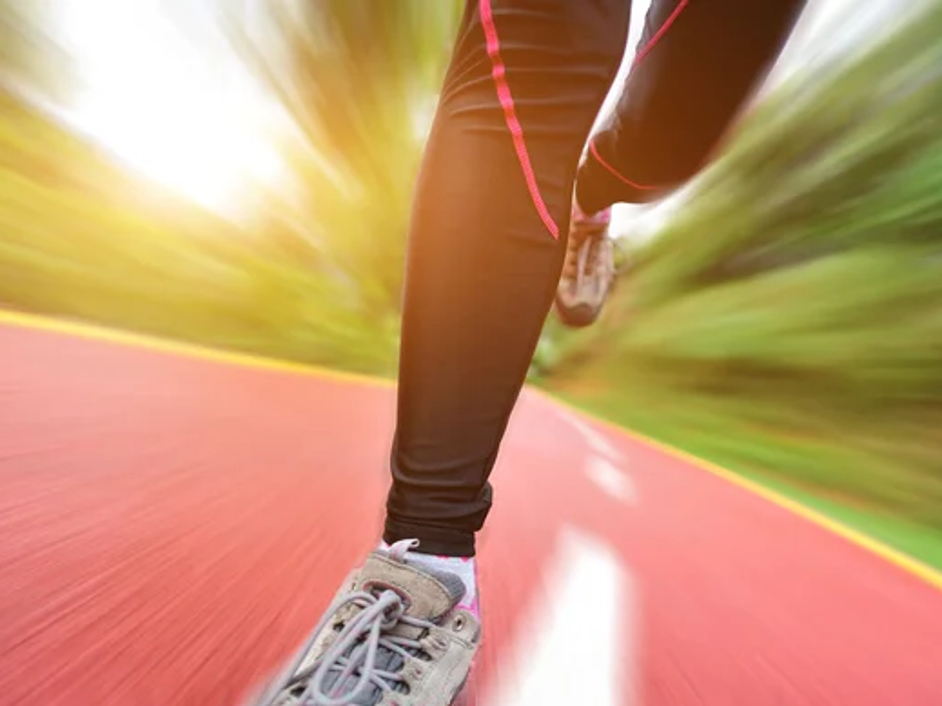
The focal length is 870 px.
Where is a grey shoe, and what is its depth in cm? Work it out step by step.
Position in the image: (585, 269)
Edge pixels: (578, 325), (594, 215)
Apparent span = √((594 - 578)² + (325 - 215)²) = 111 px
True span ≈ 17.0 cm
Depth = focal length · true span / apparent span = 870 · 17.0 / 111 = 133.2 cm
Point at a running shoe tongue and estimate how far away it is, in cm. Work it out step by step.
Position in the image: (412, 587)
Edge pixels: (362, 568), (460, 601)
Apparent span = √((460 - 362)² + (601 - 568)²) = 103 px
True span ≈ 7.5 cm
Depth = focal length · true span / apparent span = 870 · 7.5 / 103 = 63.3 cm
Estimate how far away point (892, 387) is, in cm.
174.8
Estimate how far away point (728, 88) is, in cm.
81.0
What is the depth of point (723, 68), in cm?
78.9
